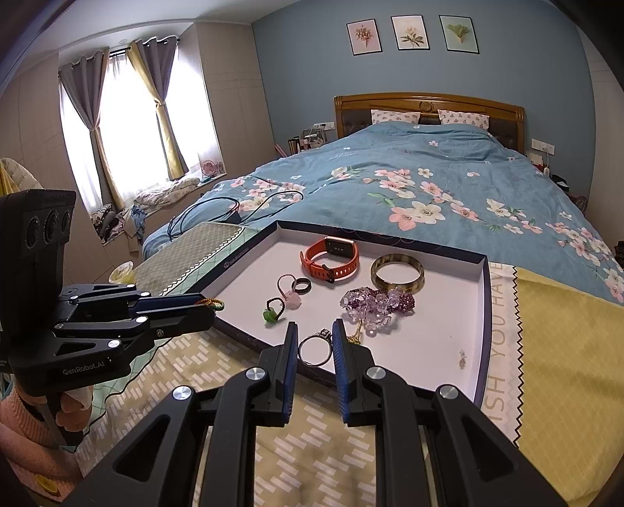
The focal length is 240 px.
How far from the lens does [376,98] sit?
1.732 m

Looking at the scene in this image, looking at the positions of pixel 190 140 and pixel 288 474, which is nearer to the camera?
pixel 288 474

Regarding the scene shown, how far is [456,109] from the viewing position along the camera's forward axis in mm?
1392

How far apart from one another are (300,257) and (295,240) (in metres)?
0.066

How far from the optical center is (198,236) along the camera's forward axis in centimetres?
44.7

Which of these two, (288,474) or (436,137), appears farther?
(436,137)

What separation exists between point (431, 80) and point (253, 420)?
2411 mm

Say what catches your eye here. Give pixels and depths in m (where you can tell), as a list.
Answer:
- orange smartwatch [330, 259]
- green charm [269, 315]: 0.234 m
- yellow cup [123, 272]: 0.321 m
- tortoiseshell bangle [397, 272]
- silver ring [315, 350]
- black ring [301, 285]

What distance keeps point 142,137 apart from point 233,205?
6.586 feet

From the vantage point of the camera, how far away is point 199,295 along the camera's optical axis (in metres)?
0.163

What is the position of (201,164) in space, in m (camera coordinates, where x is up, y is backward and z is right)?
(1.202, -2.325, -1.266)

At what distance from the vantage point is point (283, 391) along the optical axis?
7.5cm

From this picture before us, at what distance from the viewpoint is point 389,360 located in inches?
7.22

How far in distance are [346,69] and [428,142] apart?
49.84 inches

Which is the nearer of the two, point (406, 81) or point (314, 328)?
point (314, 328)

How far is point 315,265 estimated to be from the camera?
0.898ft

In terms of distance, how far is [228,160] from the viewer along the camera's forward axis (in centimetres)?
225.4

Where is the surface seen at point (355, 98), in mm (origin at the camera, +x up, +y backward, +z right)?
(1645, -1843, 401)
